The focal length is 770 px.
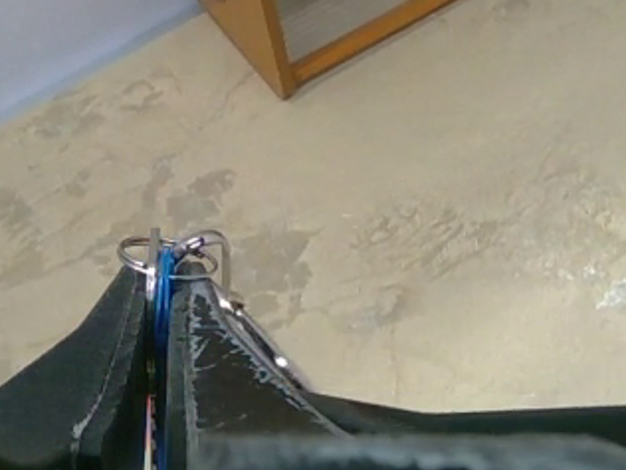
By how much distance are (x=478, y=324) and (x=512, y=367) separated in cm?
3.3

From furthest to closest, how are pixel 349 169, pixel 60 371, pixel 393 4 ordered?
pixel 393 4 > pixel 349 169 > pixel 60 371

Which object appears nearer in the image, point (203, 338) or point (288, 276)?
point (203, 338)

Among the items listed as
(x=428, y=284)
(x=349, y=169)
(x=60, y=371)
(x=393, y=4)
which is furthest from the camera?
(x=393, y=4)

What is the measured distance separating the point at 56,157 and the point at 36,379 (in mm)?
588

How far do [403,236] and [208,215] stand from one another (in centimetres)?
14.4

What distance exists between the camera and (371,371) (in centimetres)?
50.0

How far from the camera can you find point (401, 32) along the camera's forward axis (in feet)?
2.124

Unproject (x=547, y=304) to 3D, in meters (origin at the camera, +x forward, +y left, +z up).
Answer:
(0.507, -0.143, -0.041)

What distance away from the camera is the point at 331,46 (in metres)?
0.622

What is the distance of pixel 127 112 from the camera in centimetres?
65.2

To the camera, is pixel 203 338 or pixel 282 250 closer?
pixel 203 338

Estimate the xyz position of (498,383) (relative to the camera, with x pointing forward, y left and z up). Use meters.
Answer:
(0.485, -0.107, -0.086)

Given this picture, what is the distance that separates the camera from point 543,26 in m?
0.625

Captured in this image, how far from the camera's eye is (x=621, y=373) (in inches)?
18.85

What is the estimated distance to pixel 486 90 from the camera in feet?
1.975

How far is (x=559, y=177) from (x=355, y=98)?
165mm

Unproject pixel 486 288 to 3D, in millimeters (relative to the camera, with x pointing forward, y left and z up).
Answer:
(518, -109, -33)

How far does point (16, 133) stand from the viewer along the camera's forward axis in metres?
0.660

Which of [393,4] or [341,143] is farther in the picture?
[393,4]

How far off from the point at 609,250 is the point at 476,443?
0.516 m

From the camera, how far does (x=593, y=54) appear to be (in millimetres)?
604

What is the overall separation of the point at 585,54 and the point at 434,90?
0.377ft
